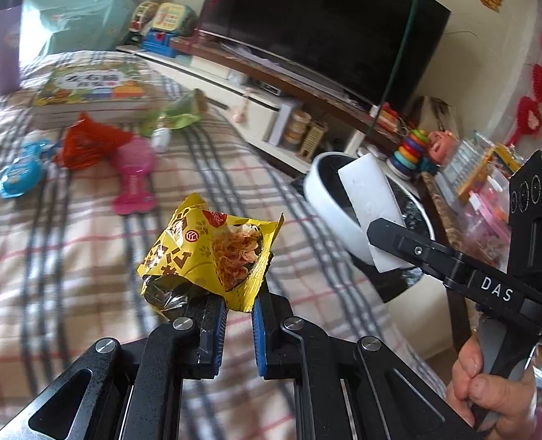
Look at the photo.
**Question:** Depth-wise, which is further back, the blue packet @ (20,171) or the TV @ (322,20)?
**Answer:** the TV

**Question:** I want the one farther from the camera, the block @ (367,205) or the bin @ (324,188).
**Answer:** the bin

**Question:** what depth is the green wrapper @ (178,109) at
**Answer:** 10.9in

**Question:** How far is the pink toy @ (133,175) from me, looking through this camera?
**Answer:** 7.8in

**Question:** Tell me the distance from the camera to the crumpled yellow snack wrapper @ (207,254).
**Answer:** 3.9in

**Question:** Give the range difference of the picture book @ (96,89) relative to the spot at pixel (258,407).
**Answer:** 4.9in

